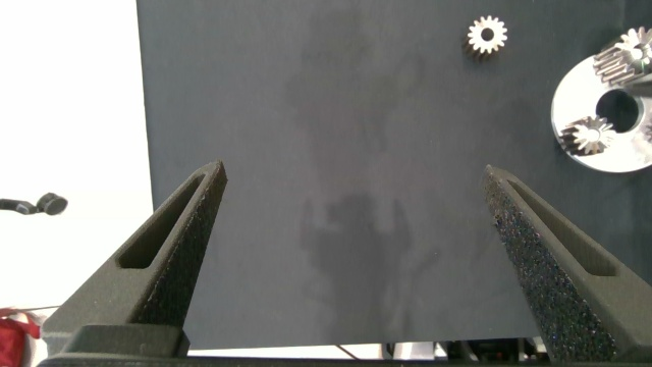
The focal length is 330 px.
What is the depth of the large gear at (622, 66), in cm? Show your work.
Actual size ≈ 5.1 cm
Endpoints: (622, 35), (622, 84)
Size in the image = 84 − 35 = 49 px
Distance = focal length × actual size / size in the image = 330 × 5.1 / 49 = 34.3 cm
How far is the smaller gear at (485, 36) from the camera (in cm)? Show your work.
Actual size ≈ 4.4 cm
Endpoints: (466, 46), (503, 27)
Size in the image = √((503 − 466)² + (46 − 27)²) = 42 px
Distance = focal length × actual size / size in the image = 330 × 4.4 / 42 = 34.6 cm
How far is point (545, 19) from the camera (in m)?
0.389
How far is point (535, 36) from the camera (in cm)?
39.0
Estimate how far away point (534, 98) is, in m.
0.390
